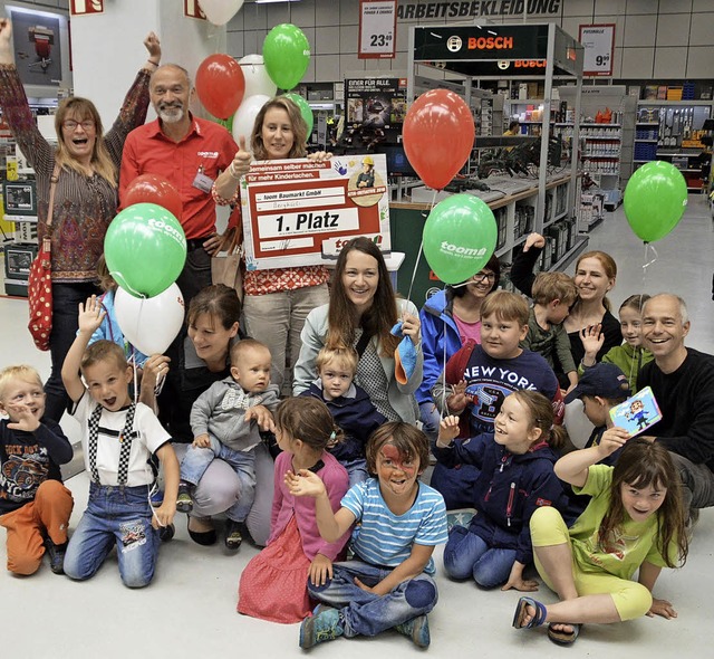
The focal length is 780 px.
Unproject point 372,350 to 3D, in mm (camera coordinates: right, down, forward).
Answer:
(57, 78, 2951)

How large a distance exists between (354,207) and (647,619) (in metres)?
2.00

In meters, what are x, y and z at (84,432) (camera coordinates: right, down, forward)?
(-0.97, 0.37, 2.78)

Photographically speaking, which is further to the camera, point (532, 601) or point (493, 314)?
point (493, 314)

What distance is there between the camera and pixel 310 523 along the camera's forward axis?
8.21 ft

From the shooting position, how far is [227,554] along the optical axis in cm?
287

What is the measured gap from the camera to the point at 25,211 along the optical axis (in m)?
7.13

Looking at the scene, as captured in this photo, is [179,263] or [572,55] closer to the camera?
[179,263]

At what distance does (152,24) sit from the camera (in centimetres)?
406

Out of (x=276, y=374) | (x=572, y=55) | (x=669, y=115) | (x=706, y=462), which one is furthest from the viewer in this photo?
(x=669, y=115)

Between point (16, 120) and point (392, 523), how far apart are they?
223cm

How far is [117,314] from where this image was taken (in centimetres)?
291

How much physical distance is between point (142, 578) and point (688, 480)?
1.92 m

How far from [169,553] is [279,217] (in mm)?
1446

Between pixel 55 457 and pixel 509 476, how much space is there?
1.58 m

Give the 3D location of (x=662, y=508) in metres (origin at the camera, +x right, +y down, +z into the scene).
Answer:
(0.93, 0.54, 2.38)

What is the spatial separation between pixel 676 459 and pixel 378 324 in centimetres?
117

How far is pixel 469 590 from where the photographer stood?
2.65 m

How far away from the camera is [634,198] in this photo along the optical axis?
325cm

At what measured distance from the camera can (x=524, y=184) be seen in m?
7.40

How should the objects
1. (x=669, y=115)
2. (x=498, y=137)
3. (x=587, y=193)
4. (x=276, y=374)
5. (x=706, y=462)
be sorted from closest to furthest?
(x=706, y=462), (x=276, y=374), (x=498, y=137), (x=587, y=193), (x=669, y=115)

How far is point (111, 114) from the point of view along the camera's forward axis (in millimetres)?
4258
